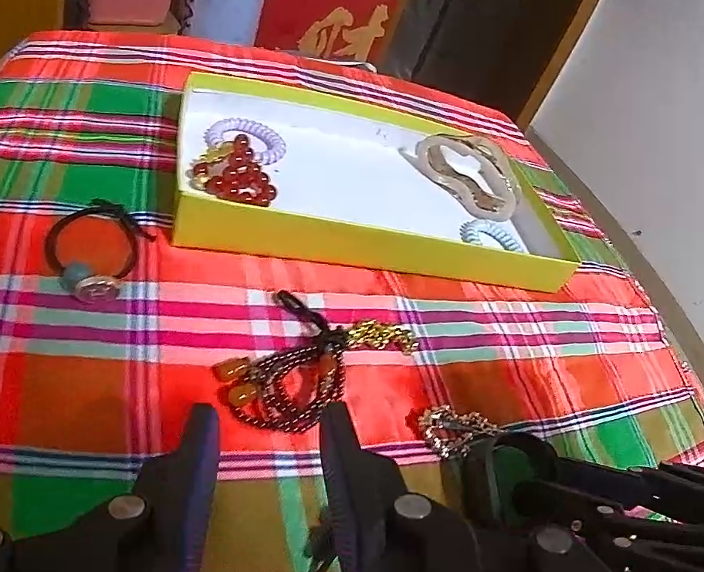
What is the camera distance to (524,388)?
262mm

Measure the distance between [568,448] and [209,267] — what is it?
225mm

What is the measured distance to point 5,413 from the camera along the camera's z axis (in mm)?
140

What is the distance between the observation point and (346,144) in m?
0.361

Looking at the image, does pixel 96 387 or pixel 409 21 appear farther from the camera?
pixel 409 21

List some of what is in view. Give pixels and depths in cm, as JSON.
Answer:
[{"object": "charm", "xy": [90, 247], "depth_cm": 20.5}]

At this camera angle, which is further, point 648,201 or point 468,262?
point 648,201

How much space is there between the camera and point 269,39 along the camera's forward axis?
1088 mm

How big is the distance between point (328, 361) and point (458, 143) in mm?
222

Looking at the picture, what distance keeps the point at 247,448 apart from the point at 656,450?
0.944 ft

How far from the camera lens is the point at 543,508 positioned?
0.183 m

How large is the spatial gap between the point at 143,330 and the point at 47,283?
5.2 centimetres

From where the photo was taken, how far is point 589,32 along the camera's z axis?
170.5 cm

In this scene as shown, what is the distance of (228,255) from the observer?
239 millimetres

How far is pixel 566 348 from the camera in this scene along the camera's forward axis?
304mm

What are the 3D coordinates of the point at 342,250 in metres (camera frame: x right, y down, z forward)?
(-0.005, -0.019, 0.258)

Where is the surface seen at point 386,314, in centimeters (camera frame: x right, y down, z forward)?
(1.9, 1.5, 25.6)

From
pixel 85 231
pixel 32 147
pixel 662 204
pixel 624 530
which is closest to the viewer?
pixel 624 530
